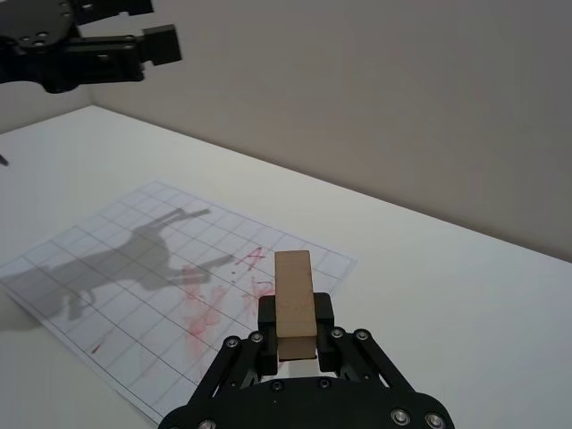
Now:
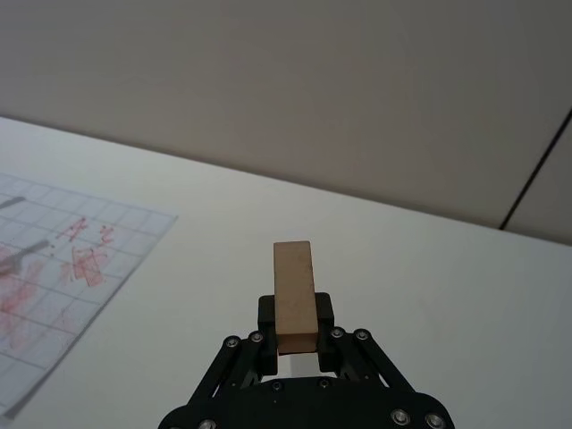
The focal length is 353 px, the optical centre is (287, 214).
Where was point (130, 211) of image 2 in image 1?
[306, 246]
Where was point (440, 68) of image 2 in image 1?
out of view
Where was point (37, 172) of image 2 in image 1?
[214, 194]
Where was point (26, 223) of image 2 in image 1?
[207, 245]
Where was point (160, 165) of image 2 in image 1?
[331, 201]
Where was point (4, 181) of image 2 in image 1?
[187, 200]
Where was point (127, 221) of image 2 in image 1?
hidden
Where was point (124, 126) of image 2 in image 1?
[291, 157]
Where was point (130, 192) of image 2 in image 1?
[304, 226]
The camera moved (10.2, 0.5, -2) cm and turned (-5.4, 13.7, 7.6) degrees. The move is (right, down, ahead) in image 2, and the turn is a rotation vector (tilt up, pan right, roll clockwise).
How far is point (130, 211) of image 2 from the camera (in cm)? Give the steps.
In image 1: (306, 246)
Lens distortion: small
With the camera's turn undone = (306, 246) rotated by (5.4, -13.7, -7.6) degrees = (223, 216)
Shift in x = 223 - 130 = 93 px
Pixels from centre = 223 - 287 = -64 px
Depth = (focal length * move right - pixels from centre * move ahead) / shift = (353 * 10.2 - (-64) * (-2)) / 93 = (3600.6 - 128) / 93 = 3472.6 / 93 = 37.3 cm
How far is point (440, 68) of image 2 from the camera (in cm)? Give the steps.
In image 1: out of view, so can't triangulate
Estimated depth ≈ 32.8 cm
